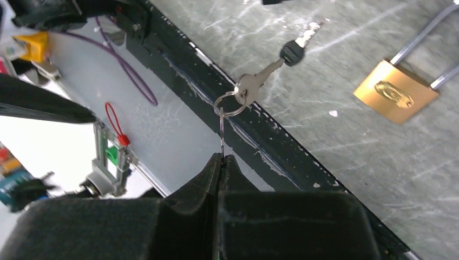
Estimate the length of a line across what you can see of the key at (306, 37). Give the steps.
Physical size ≈ 6.1 cm
Edge pixels: (284, 60), (325, 20)
Size in the image = sqrt((325 - 284)^2 + (60 - 20)^2) = 57 px
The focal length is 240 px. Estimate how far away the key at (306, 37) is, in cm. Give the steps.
Distance = focal length * physical size / size in the image = 240 * 6.1 / 57 = 25.7 cm
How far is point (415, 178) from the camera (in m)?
0.27
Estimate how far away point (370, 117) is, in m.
0.27
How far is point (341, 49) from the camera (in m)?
0.25
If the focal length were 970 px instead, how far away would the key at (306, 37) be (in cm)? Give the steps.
Distance = focal length * physical size / size in the image = 970 * 6.1 / 57 = 103.8 cm
